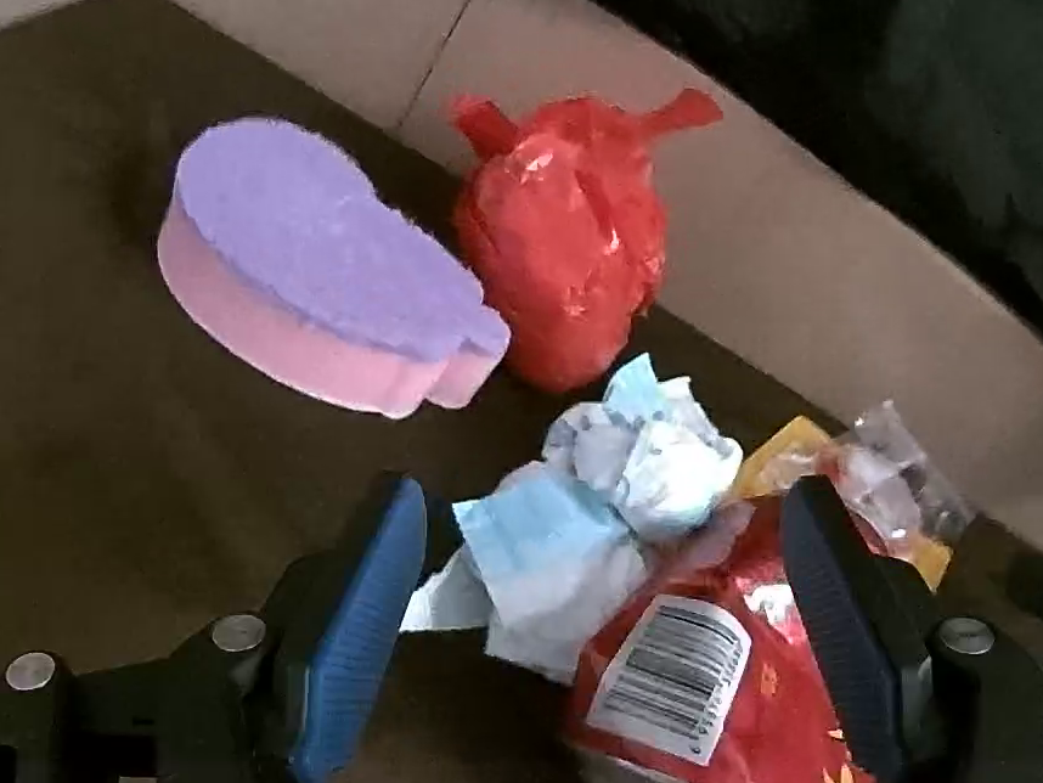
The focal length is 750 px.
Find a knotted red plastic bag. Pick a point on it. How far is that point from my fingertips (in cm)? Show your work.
Where the fingertips would meet: pixel (599, 485), depth ≈ 13.1 cm
Knotted red plastic bag: pixel (567, 232), depth ≈ 21.8 cm
Forward = object depth - fingertip depth = 21.8 - 13.1 = 8.7 cm
Right of the fingertips ≈ -0.9 cm
Down from the fingertips ≈ -5.1 cm
Straight-line distance = sqrt(forward^2 + right^2 + down^2) = sqrt(8.7^2 + (-0.9)^2 + (-5.1)^2) = 10.1 cm
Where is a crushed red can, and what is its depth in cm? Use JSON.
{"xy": [719, 733], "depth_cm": 12.1}
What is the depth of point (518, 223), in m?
0.216
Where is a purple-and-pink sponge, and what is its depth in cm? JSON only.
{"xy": [316, 269], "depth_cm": 18.8}
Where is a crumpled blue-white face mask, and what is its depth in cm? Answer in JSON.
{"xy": [597, 512], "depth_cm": 18.5}
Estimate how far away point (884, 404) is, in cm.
34.1
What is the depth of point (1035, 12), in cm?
23.7
